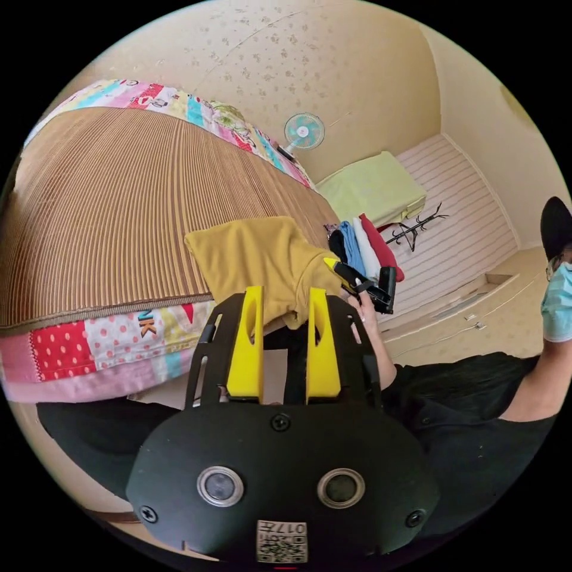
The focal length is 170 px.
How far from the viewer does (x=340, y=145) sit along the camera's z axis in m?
1.41

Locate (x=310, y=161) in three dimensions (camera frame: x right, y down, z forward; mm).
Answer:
(237, -1477, 1566)

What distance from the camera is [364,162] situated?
166.0 centimetres

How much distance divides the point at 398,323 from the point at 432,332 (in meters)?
1.10

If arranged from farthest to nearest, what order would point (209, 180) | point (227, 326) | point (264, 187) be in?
point (264, 187) → point (209, 180) → point (227, 326)

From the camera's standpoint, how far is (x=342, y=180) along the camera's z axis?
181.9 cm

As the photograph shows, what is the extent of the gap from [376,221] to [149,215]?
6.950 feet

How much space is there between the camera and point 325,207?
109.5cm

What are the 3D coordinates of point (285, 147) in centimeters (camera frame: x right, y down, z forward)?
(-3.3, -127.2, 116.4)

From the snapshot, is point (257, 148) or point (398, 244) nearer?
point (257, 148)

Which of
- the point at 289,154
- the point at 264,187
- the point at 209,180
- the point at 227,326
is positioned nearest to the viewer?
the point at 227,326

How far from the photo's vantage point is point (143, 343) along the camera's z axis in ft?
0.52

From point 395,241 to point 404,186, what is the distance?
27.78 inches

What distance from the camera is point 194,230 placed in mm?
272

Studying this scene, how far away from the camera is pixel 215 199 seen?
0.35m

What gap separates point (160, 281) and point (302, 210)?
0.72m

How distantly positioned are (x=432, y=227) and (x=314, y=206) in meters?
1.86

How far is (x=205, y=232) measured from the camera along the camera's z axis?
0.896ft

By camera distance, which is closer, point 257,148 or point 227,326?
point 227,326

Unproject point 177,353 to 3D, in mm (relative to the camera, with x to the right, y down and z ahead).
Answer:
(-167, 93, 207)

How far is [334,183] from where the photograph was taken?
6.157 ft

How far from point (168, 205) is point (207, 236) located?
0.350 ft

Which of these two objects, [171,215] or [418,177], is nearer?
[171,215]
